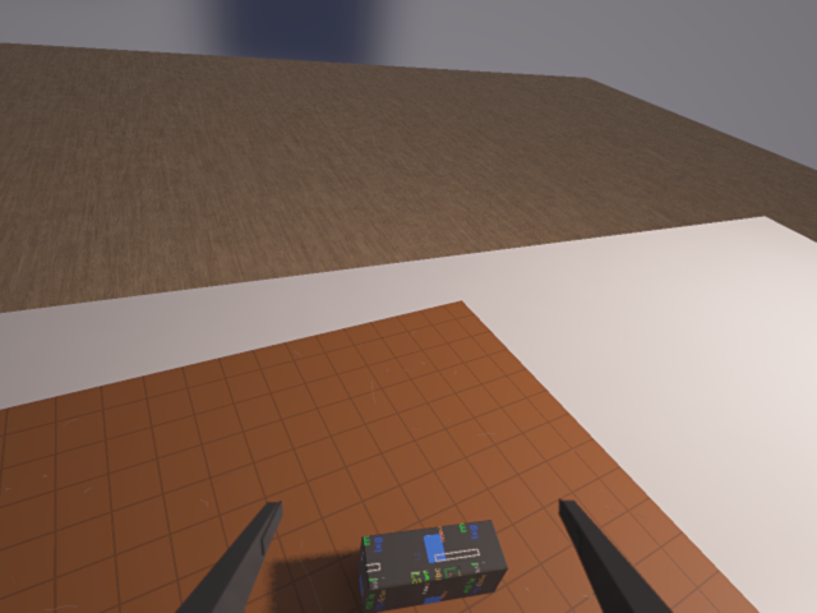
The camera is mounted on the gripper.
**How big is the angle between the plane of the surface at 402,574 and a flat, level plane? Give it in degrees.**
Roughly 0°.

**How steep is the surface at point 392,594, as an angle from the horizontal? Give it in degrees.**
Roughly 90°.

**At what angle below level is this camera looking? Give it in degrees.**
Roughly 37°.

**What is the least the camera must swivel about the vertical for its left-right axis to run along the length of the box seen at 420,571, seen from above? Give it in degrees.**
Roughly 11°.

